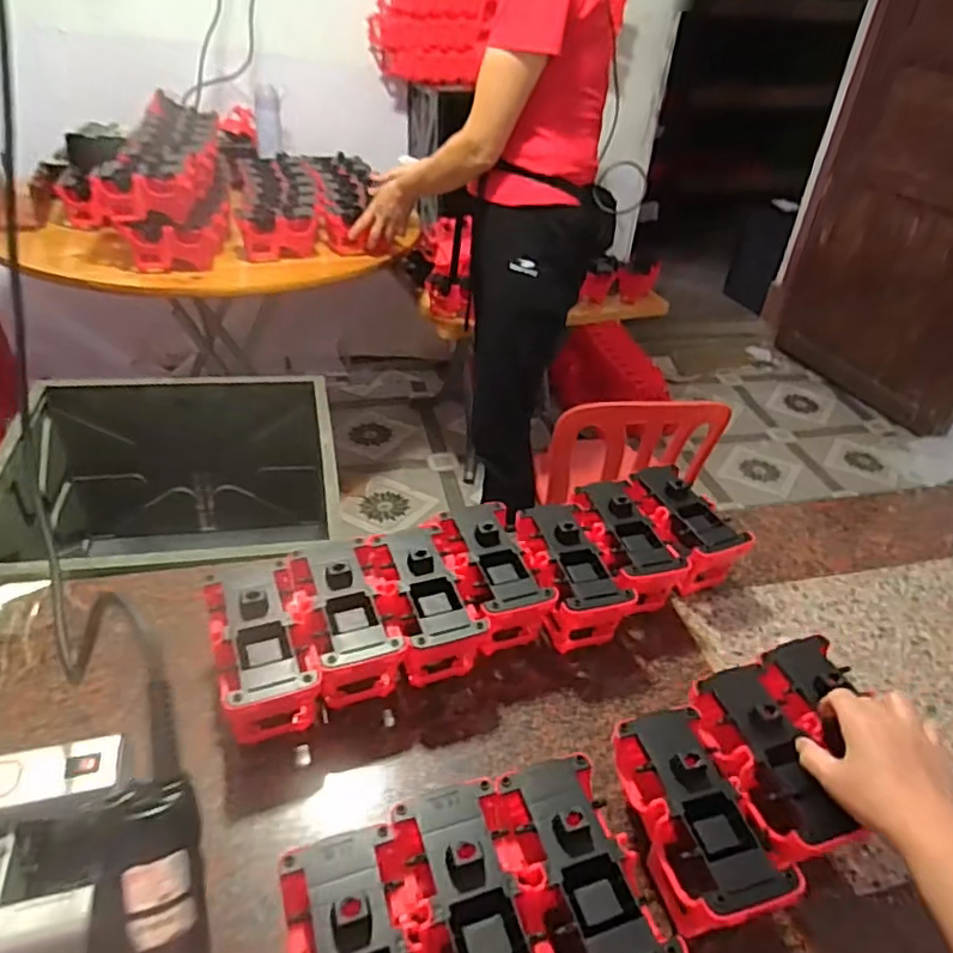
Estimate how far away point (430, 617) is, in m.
0.643
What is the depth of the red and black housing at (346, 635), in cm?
66.5
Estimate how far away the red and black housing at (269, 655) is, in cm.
62.8
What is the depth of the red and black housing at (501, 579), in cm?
73.0
